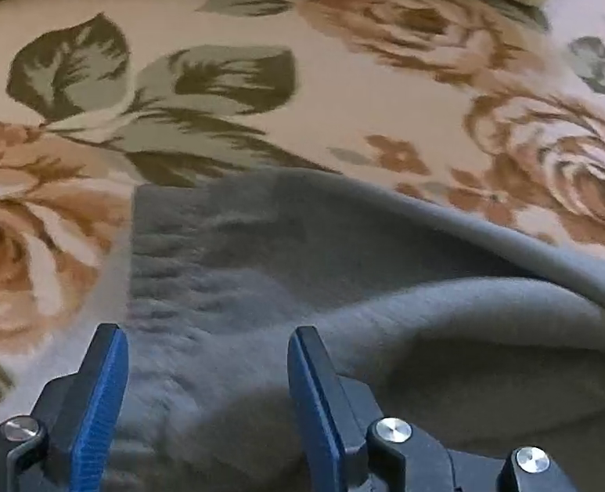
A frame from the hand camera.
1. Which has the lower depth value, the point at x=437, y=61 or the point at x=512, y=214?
The point at x=512, y=214.
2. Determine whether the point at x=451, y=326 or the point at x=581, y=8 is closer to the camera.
The point at x=451, y=326.
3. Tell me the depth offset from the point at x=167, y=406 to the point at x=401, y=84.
13.8 cm.
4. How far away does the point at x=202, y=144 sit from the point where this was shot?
24.0 cm.
